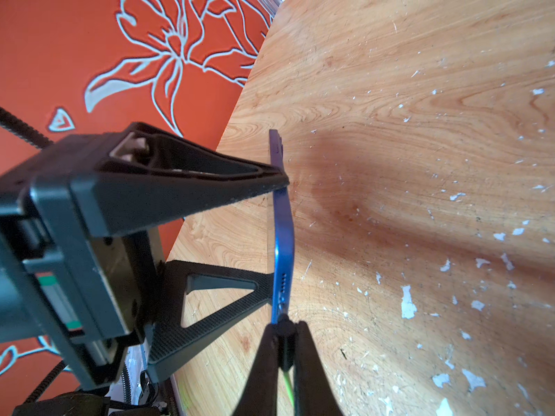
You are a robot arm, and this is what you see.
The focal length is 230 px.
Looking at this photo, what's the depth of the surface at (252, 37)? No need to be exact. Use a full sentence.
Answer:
From where the picture was taken, the surface at (252, 37) is about 24 inches away.
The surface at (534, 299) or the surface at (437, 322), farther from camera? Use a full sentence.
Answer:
Between the surface at (534, 299) and the surface at (437, 322), the one lying at greater depth is the surface at (437, 322).
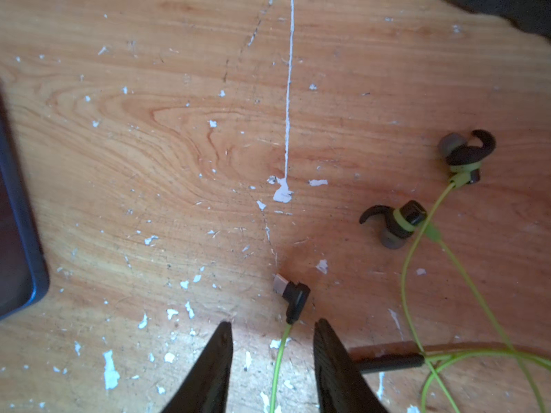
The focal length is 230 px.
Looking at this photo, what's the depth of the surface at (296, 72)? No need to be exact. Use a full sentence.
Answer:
From where the picture was taken, the surface at (296, 72) is about 5 inches away.
